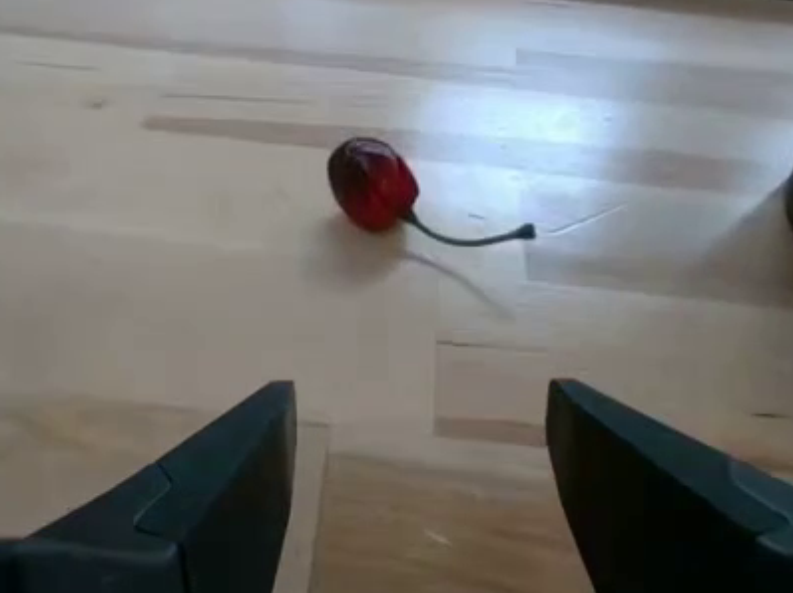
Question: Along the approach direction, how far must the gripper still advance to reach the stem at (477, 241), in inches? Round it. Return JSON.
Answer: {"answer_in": 3}

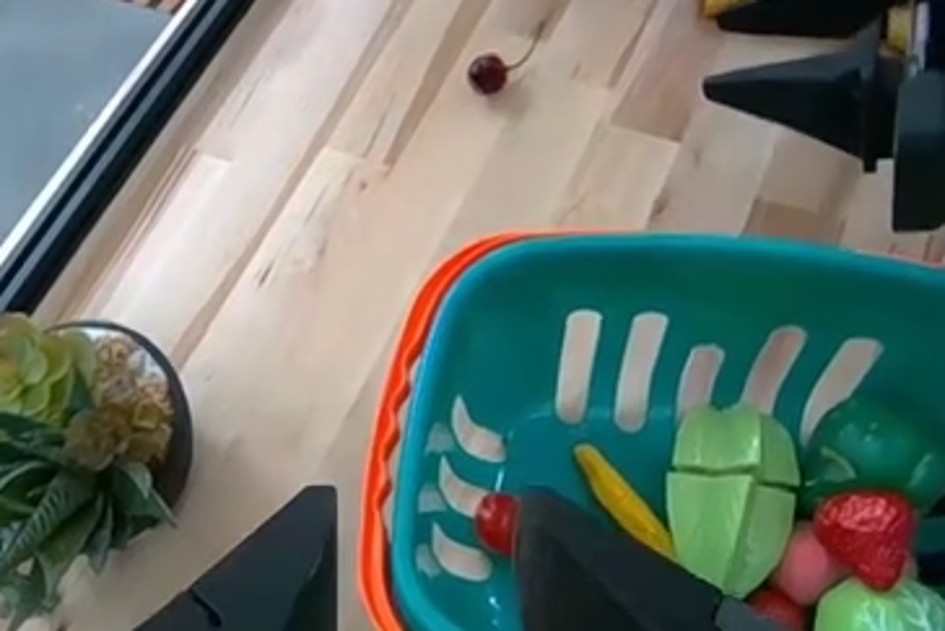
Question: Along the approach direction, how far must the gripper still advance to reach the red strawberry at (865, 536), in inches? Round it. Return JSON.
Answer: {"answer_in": 6}

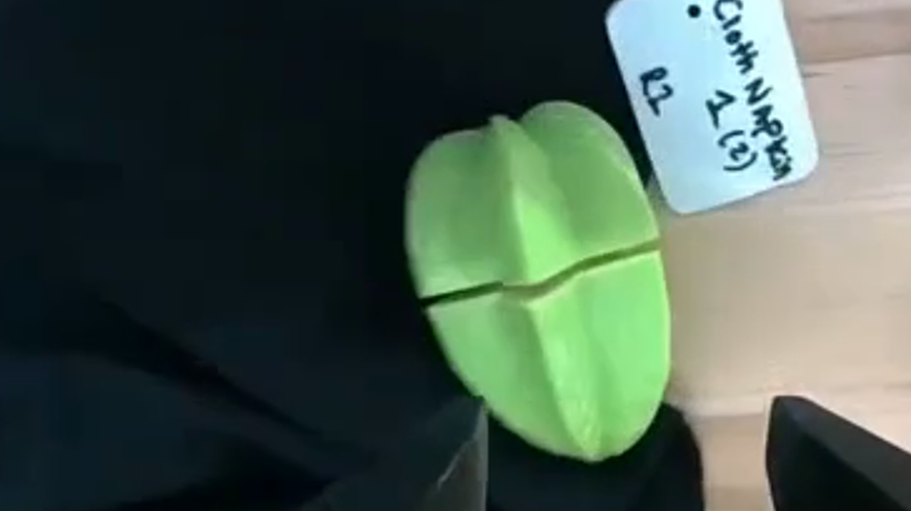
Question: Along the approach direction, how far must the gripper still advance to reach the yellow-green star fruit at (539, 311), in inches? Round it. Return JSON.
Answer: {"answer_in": 2}

